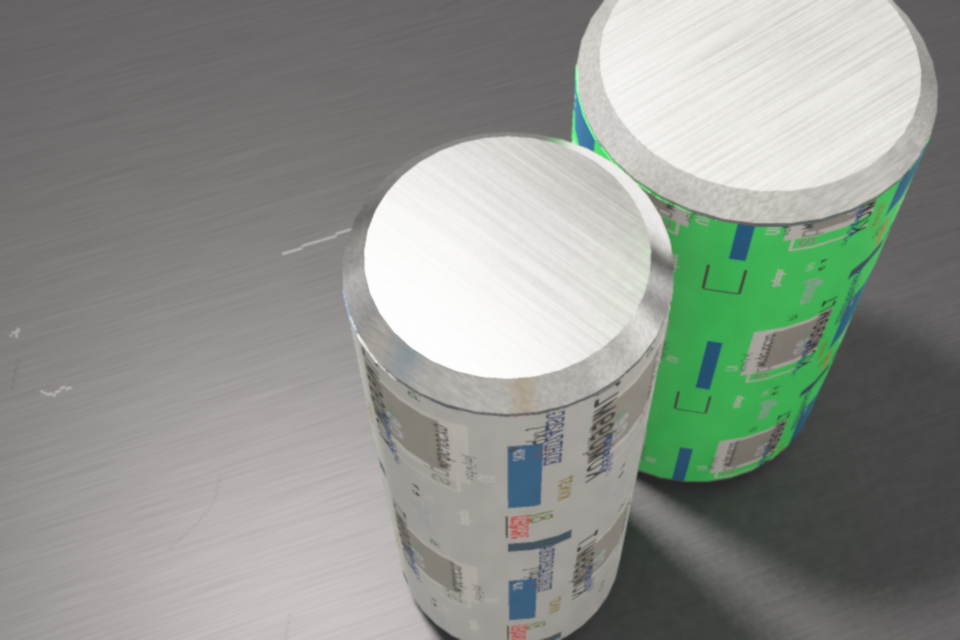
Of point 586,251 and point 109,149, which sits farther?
point 109,149

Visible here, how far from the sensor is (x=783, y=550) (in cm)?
32.7

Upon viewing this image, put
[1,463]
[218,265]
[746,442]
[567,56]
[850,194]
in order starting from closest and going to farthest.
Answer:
[850,194] → [746,442] → [1,463] → [218,265] → [567,56]

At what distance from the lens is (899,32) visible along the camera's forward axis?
24.9 centimetres

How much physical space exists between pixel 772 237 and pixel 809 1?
49 mm

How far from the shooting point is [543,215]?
216mm

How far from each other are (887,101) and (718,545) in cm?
12.9

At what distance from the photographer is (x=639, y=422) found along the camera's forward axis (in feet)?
0.771

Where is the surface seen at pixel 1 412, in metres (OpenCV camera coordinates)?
(-0.124, 0.024, 0.350)

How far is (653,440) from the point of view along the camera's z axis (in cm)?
31.7

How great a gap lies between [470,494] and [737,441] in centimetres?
10.1

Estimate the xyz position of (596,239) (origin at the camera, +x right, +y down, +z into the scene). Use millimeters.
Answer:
(18, -13, 213)

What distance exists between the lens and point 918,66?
9.64 inches

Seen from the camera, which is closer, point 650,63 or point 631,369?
point 631,369

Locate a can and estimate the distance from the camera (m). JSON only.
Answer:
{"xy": [508, 373], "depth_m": 0.202}

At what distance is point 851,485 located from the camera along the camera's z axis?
33.5cm

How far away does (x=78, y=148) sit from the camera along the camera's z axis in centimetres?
39.2

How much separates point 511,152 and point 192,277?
0.170 metres
